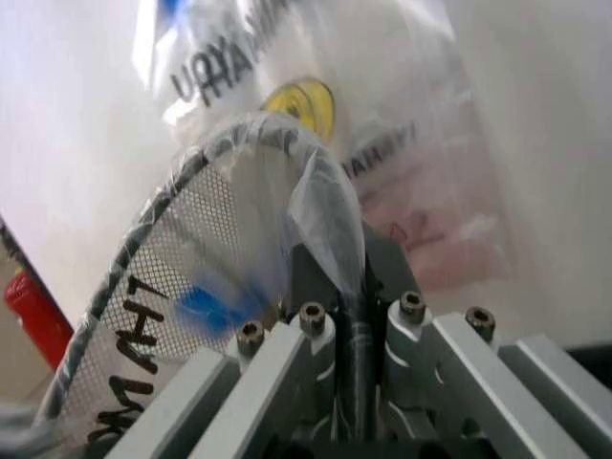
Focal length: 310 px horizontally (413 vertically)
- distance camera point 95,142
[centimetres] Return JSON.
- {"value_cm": 52.5}
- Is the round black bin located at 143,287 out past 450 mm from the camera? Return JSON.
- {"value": false}
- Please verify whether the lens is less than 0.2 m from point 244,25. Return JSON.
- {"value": false}
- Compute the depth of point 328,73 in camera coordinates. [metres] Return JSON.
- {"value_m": 0.285}
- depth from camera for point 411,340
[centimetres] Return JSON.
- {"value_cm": 9.1}
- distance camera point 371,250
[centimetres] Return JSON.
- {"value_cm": 11.9}
